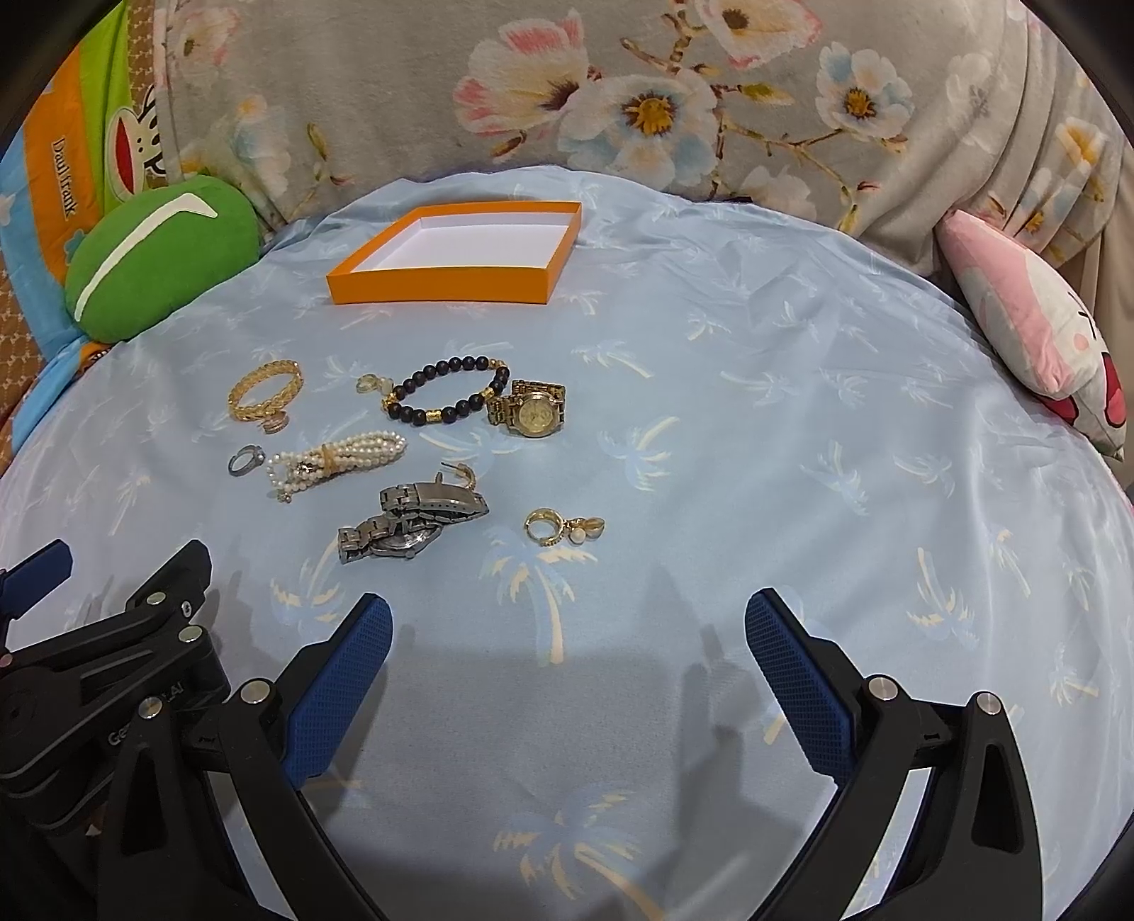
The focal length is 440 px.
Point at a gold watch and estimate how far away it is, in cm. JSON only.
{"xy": [529, 411], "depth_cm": 20.5}
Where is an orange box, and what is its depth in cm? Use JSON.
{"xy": [474, 251], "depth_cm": 41.3}
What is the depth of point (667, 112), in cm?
41.8
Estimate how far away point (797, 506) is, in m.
0.181
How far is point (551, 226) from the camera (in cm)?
44.7
